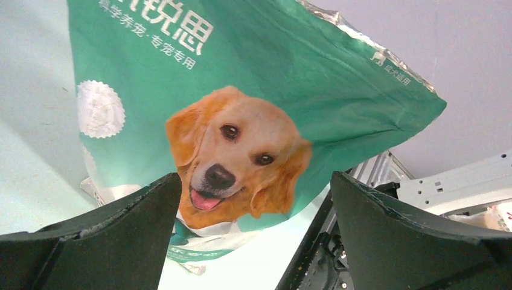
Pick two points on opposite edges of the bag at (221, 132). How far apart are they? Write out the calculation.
Real size: about 23.1 cm
Edge pixels: (81, 132), (417, 132)
Size in pixels = 417 - 81 = 336 px
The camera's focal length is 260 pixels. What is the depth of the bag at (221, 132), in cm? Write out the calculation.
Depth = focal length * real size / size in pixels = 260 * 23.1 / 336 = 17.9 cm
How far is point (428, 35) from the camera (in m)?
0.567
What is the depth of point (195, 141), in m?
0.194
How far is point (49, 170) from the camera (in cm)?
35.0
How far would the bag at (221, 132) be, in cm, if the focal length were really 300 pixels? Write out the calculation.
Depth = focal length * real size / size in pixels = 300 * 23.1 / 336 = 20.6 cm
